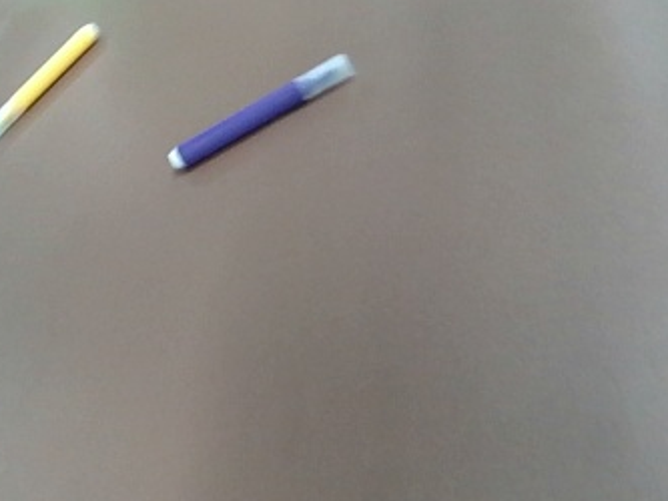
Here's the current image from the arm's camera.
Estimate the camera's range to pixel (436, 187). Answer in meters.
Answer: 0.424 m
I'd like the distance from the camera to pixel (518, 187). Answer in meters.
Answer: 0.404 m
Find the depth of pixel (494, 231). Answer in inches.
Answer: 15.4 in
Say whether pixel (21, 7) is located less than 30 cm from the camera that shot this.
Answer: No
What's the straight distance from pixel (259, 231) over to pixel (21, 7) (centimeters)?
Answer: 49.8 cm
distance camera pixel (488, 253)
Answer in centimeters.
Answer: 38.5 cm
